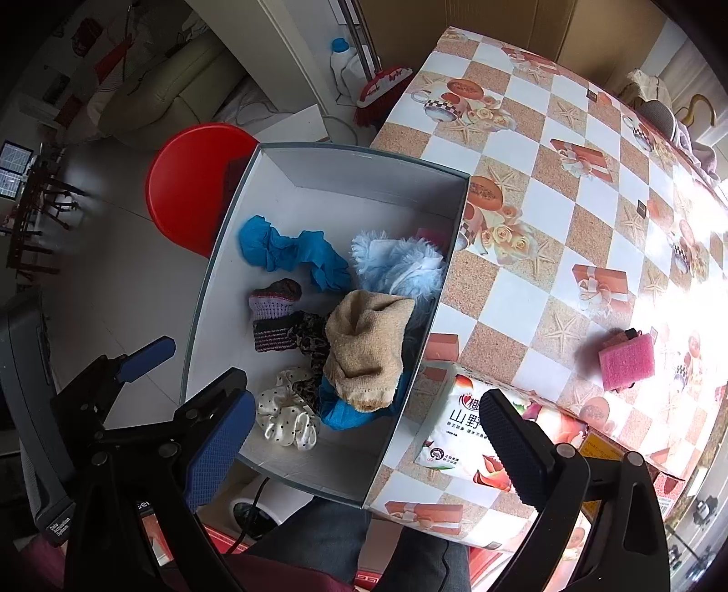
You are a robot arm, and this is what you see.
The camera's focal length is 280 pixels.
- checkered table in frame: 1.
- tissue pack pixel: (464,437)
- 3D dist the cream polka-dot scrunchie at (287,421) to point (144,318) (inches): 53.9
